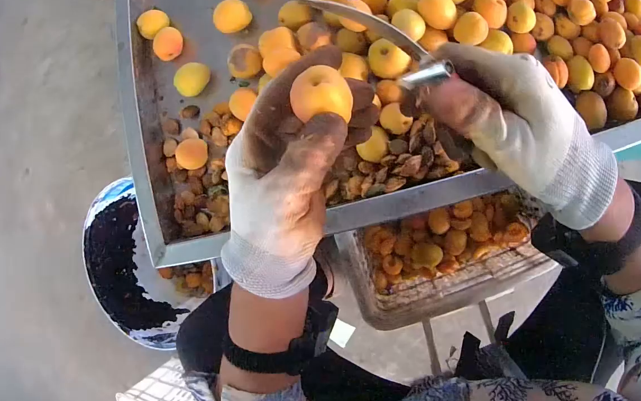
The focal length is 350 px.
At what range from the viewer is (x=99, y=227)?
21.88 inches

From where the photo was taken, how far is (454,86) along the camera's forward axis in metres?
0.17

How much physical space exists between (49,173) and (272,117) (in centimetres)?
122.8

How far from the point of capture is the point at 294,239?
208 millimetres

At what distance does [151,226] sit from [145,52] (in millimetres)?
242

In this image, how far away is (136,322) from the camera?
1.890ft

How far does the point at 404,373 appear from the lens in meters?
0.80

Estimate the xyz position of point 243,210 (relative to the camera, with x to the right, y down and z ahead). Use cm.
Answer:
(-4.7, 0.6, 20.8)

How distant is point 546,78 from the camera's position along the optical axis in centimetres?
15.1

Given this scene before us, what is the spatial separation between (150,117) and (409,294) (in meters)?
0.51

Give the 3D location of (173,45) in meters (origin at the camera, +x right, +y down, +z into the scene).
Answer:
(-0.195, -0.205, 0.395)

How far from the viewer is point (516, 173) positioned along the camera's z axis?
0.550 ft

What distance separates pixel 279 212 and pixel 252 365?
0.14m

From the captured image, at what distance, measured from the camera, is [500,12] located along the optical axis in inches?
11.30

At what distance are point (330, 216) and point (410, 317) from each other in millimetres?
275

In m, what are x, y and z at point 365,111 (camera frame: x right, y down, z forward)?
(0.032, -0.062, 0.234)

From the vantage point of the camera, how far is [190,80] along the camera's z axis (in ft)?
1.25
